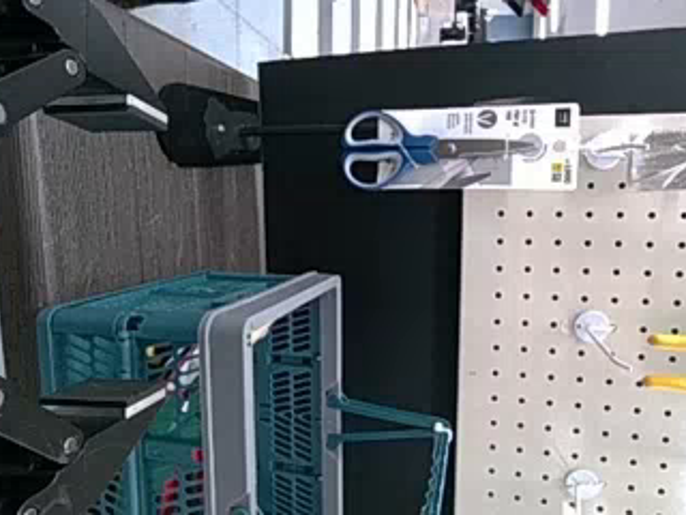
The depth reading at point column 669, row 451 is 460 millimeters.
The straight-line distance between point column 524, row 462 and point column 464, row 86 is 421 millimeters.
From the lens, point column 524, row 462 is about 505 millimeters away.
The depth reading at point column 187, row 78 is 506 millimeters.
